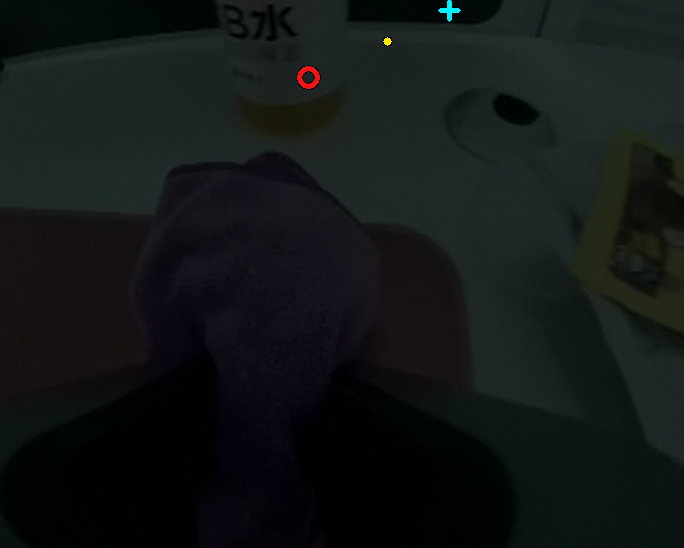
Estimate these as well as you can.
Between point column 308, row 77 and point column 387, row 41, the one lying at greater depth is point column 387, row 41.
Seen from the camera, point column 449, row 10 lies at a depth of 0.211 m.
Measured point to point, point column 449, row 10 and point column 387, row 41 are 0.050 m apart.
